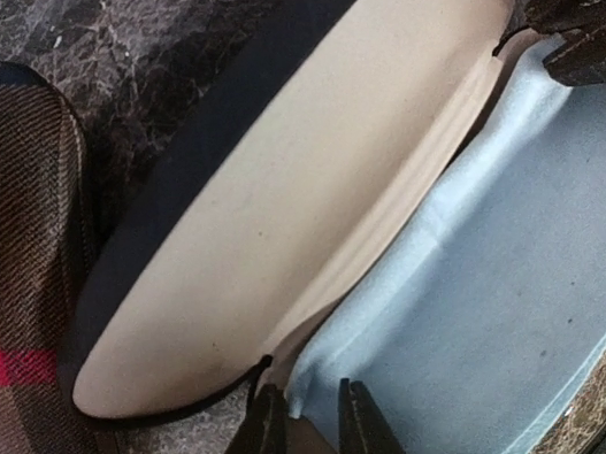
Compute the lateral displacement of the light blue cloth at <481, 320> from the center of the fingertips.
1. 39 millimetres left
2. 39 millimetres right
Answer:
2.
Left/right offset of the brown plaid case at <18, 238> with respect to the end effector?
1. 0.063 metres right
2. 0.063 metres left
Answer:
2.
